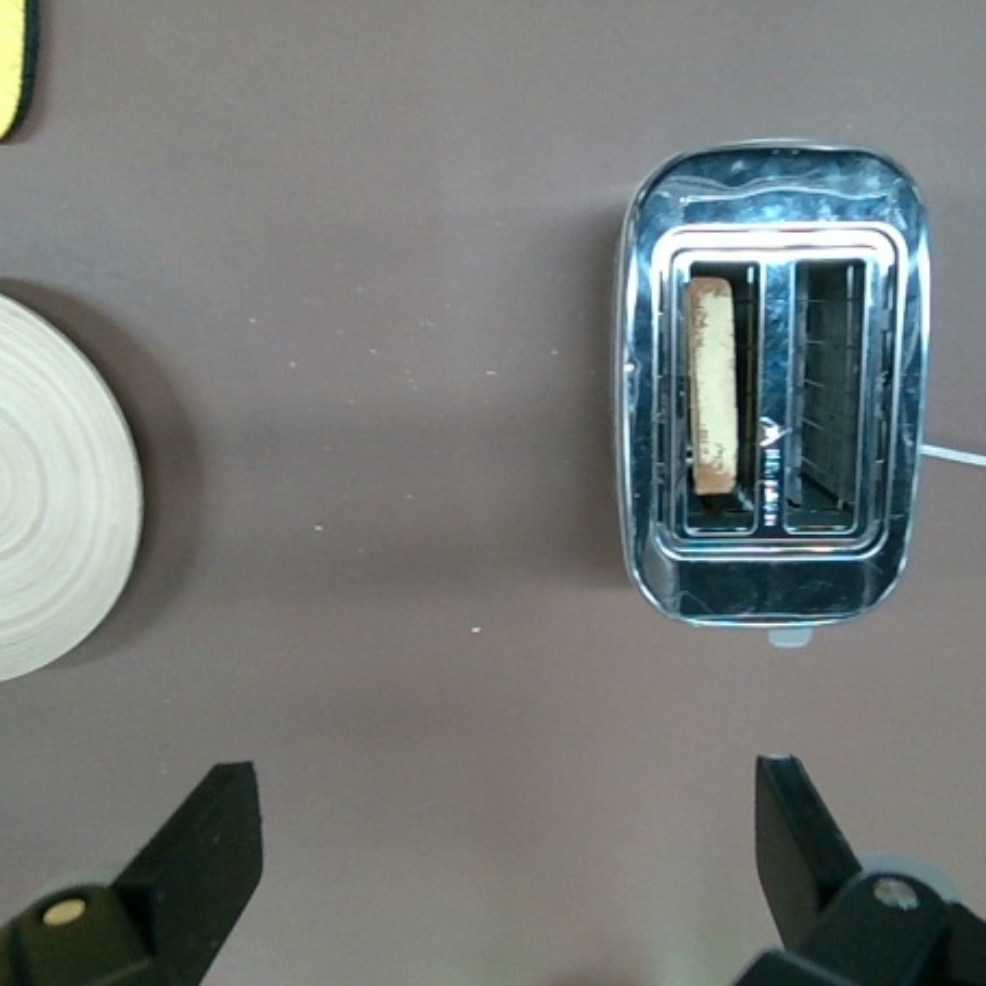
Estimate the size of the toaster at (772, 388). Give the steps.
Actual size: about 24.6 cm
Edge pixels: (772, 142), (772, 628)
Apparent size = 628 - 142 = 486 px
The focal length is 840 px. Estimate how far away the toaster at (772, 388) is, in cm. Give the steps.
Depth = focal length * actual size / apparent size = 840 * 24.6 / 486 = 42.5 cm
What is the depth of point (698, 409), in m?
0.41
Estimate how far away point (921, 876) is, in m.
0.67
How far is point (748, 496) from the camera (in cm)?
43.7
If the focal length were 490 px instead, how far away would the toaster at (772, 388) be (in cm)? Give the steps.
Depth = focal length * actual size / apparent size = 490 * 24.6 / 486 = 24.8 cm
